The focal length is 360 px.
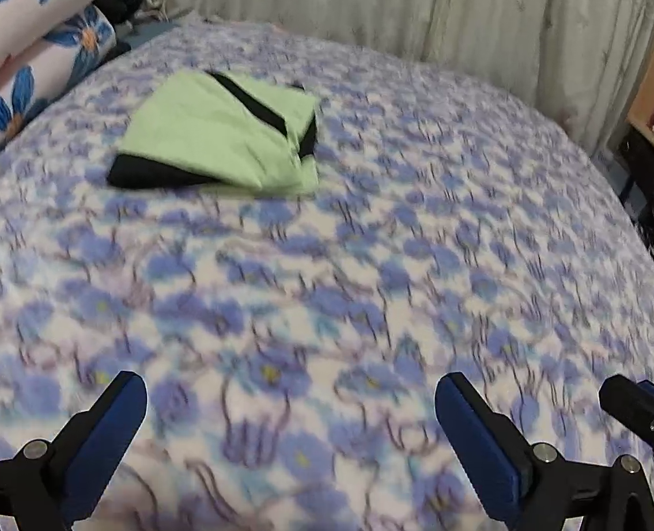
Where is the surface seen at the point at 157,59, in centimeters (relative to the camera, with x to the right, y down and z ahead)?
(-40.9, -52.7, 70.6)

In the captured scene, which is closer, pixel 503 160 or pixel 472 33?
pixel 503 160

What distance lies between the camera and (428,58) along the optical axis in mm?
1199

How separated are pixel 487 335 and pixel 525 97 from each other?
1379mm

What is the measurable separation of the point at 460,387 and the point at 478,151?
71.1 centimetres

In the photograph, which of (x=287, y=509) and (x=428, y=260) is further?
(x=428, y=260)

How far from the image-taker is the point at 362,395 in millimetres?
287

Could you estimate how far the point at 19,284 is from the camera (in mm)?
265

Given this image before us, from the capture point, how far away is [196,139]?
451 mm

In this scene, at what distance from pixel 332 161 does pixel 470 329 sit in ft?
1.06

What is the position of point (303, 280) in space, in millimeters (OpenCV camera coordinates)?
(-24, 16, 365)

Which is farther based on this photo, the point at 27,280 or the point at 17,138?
the point at 17,138

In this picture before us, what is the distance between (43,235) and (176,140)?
0.22 meters

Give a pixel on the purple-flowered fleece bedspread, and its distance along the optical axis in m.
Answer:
(346, 289), 0.370 m

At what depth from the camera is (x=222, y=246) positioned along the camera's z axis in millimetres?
375

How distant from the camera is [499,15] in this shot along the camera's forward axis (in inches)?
38.98

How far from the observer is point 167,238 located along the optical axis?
0.36 meters

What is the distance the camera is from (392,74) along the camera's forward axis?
920 millimetres
